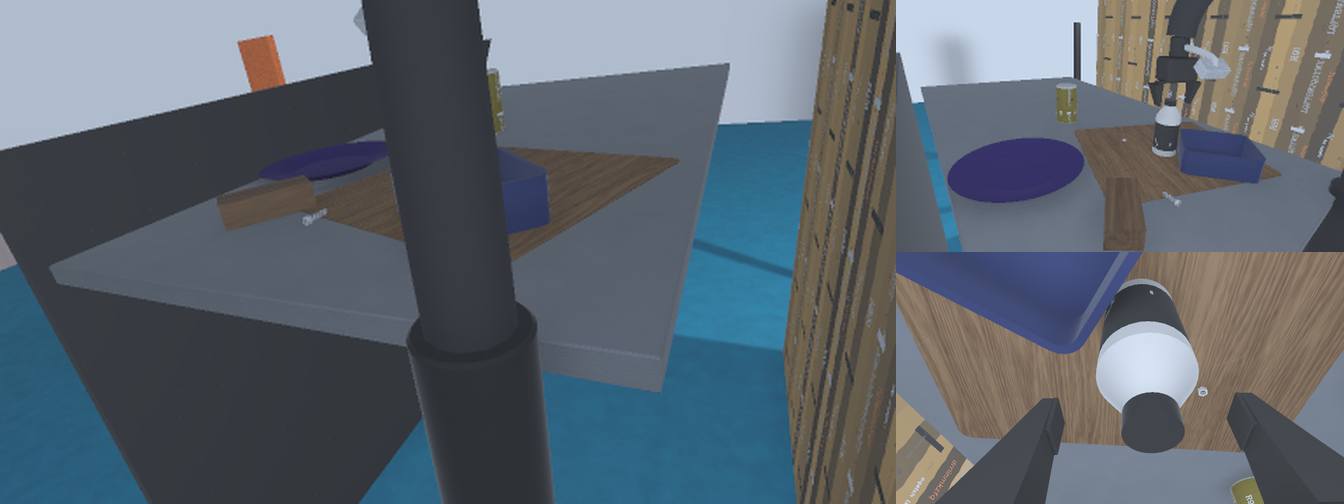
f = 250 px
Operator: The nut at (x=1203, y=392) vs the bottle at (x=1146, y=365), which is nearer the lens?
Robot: The bottle, I think.
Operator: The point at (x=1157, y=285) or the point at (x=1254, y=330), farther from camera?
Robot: The point at (x=1254, y=330), I'd say.
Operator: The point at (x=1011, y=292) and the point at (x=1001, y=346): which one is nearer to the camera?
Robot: Pretty sure it's the point at (x=1011, y=292).
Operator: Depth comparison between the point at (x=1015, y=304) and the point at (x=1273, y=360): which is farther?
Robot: The point at (x=1273, y=360) is more distant.
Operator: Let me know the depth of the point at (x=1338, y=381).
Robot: That's 27.6 centimetres.
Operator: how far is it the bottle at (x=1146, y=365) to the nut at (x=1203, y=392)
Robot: Just about 17.9 centimetres.
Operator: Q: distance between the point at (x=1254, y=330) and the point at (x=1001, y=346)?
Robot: I'd say 24.8 centimetres.
